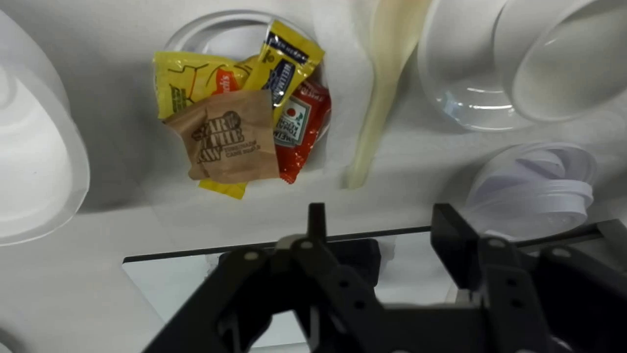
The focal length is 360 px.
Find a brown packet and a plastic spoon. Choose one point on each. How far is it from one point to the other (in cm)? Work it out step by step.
Brown packet: pixel (225, 126), depth ≈ 17.4 cm
Plastic spoon: pixel (399, 13), depth ≈ 17.3 cm
Gap across the image ≈ 10.0 cm
Depth gap = 17.4 − 17.3 = 0.1 cm
Total distance = √(gap across the image² + depth gap²) = √(10.0² + 0.1²) = 10.0 cm
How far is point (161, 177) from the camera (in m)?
0.236
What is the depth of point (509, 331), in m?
0.076
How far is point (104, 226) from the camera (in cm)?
26.5
